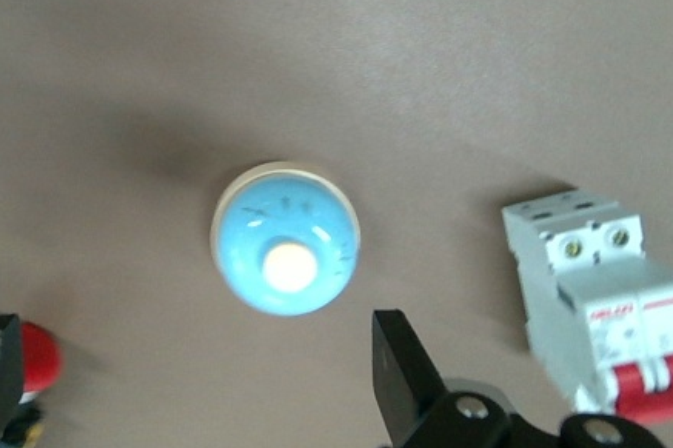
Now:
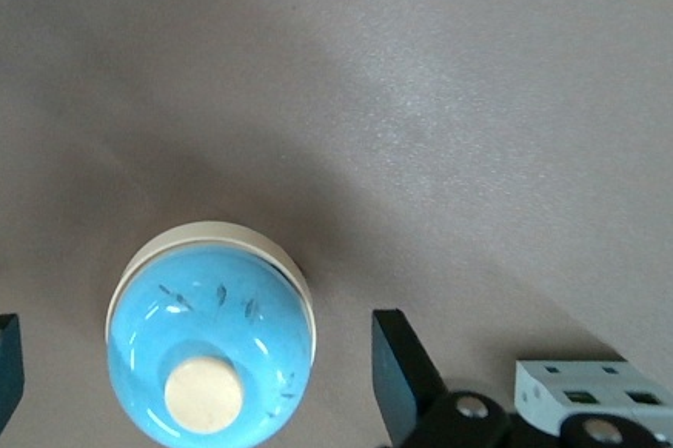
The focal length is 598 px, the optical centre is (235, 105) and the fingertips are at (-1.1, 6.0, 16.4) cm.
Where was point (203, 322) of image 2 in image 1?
[278, 221]
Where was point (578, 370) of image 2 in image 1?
[544, 201]
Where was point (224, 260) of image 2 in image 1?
[281, 183]
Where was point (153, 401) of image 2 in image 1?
[258, 281]
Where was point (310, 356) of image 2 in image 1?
[355, 232]
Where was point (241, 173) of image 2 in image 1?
[277, 124]
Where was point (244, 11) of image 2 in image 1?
[250, 14]
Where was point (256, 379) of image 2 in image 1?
[322, 250]
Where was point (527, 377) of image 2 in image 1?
[510, 216]
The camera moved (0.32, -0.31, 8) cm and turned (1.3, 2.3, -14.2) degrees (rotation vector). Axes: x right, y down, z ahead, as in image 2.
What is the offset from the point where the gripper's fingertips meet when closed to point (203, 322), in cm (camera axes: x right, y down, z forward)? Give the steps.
In image 1: (278, 221)
Lens distortion: small
Corrected for the turn = (278, 221) rotated by (-1.3, -2.3, 14.2) degrees = (223, 239)
Shift in y = 239 − 322 = -83 px
Pixels from centre = 239 − 105 = 134 px
Depth = (focal length × move down − pixels from centre × move ahead) ÷ shift = (598 × (-0.31) − 134 × 8) ÷ (-83) = (-185.38 − 1072) ÷ (-83) = -1257.38 ÷ (-83) = 15.1 cm
Right of the camera = (x − centre x) × depth ÷ focal length = (203 − 235) × 15.1 ÷ 598 = -0.8 cm
Down from the camera = (y − centre y) × depth ÷ focal length = (322 − 105) × 15.1 ÷ 598 = 5.5 cm
From the fingertips = (right, down, depth) − fingertips = (-0.8, 5.5, 15.1) − (-1.1, 6.0, 16.4) = (0.3, -0.5, -1.3) cm
Between the fingers? yes
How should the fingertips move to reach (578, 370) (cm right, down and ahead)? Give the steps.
In image 1: (544, 201)
Lens distortion: small
Corrected for the turn = (544, 201) rotated by (-1.3, -2.3, 14.2) degrees = (482, 282)
Shift in x = 482 − 578 = -96 px
Pixels from centre = 482 − 235 = 247 px
Depth = (focal length × move right − pixels from centre × move ahead) ÷ shift = (598 × 0.32 − 247 × 8) ÷ (-96) = (191.36 − 1976) ÷ (-96) = -1784.64 ÷ (-96) = 18.6 cm
Right of the camera = (x − centre x) × depth ÷ focal length = (578 − 235) × 18.6 ÷ 598 = 10.7 cm
Down from the camera = (y − centre y) × depth ÷ focal length = (370 − 105) × 18.6 ÷ 598 = 8.2 cm
From the fingertips = (right, down, depth) − fingertips = (10.7, 8.2, 18.6) − (-1.1, 6.0, 16.4) = (11.8, 2.2, 2.2) cm
Between the fingers? no
